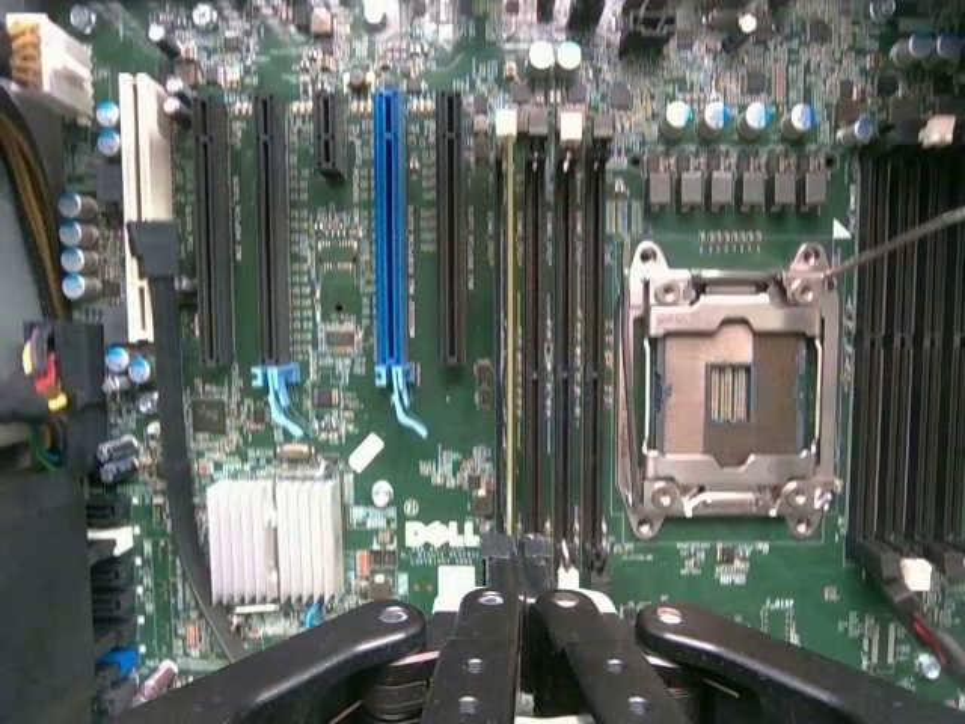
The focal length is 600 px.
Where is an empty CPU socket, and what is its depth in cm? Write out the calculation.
Location: (736, 388)
Endpoints: (729, 270), (729, 515)
Span in pixels = 515 - 270 = 245 px
Actual span ~ 8.5 cm
Depth = focal length * actual span / span in pixels = 600 * 8.5 / 245 = 20.8 cm
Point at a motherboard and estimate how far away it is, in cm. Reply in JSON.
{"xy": [349, 272], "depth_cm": 20.8}
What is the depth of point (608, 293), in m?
0.207
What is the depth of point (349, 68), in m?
0.204
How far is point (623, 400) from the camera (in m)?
0.208
